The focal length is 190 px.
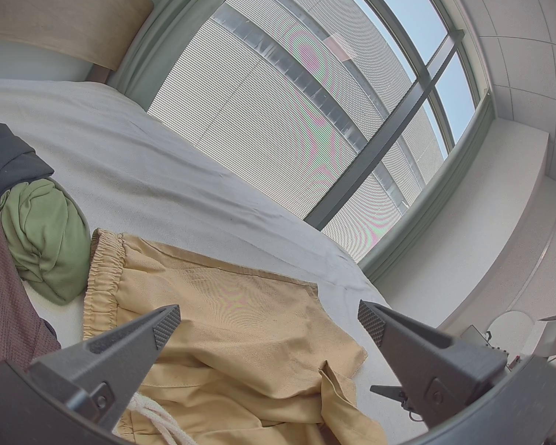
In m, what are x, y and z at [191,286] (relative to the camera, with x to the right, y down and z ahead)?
(-0.116, 0.087, 0.237)

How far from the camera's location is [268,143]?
1.152 metres

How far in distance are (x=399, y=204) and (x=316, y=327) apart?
68.99 inches

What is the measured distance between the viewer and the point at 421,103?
1169 millimetres

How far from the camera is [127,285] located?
0.408 ft

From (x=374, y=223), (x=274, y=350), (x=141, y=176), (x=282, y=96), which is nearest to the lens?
(x=274, y=350)

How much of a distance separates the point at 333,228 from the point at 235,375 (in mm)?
1472

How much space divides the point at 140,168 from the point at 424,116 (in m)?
2.033

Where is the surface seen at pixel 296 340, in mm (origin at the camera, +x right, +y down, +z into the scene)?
(26, 156, 231)

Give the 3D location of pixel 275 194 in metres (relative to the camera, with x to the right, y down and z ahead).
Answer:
(-0.017, -0.201, 1.355)

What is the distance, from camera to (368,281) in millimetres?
1191

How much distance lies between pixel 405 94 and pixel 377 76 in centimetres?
35.5

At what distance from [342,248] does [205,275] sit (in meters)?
1.401

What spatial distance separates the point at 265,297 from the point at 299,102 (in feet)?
3.830

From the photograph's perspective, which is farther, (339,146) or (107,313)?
(339,146)

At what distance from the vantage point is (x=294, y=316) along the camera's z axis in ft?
1.074

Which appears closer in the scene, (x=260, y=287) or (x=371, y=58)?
(x=260, y=287)

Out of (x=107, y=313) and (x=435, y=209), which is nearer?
(x=107, y=313)

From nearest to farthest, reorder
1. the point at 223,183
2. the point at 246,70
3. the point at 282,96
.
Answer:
the point at 223,183 → the point at 246,70 → the point at 282,96

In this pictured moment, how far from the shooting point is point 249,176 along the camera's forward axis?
1.223 m

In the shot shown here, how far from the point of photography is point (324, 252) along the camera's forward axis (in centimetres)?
98.4

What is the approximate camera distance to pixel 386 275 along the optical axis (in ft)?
6.178

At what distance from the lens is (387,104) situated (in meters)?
1.259
